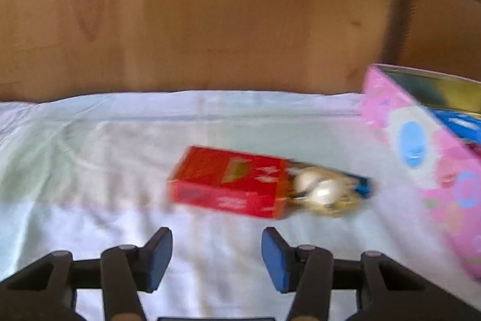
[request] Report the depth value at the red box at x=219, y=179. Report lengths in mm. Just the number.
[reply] 230
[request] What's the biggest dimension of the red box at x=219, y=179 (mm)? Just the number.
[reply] 88
